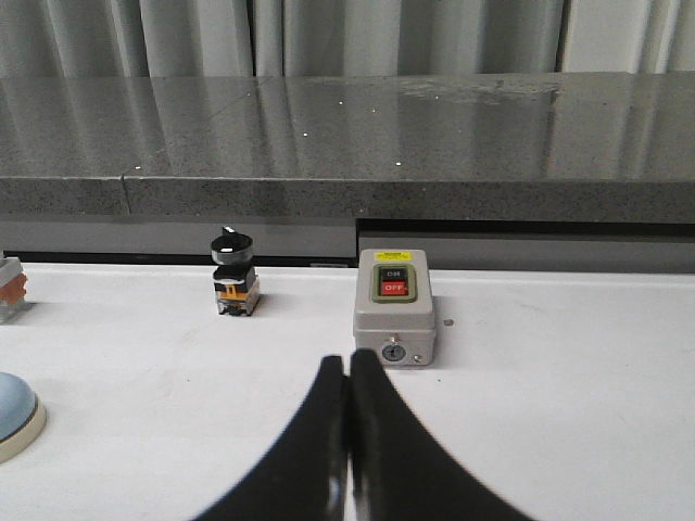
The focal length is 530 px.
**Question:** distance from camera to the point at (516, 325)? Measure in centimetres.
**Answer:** Estimated at 44.2 cm.

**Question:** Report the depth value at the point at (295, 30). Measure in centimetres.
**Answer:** It's 103.9 cm away.

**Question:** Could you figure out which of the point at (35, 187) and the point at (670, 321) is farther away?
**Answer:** The point at (35, 187) is farther.

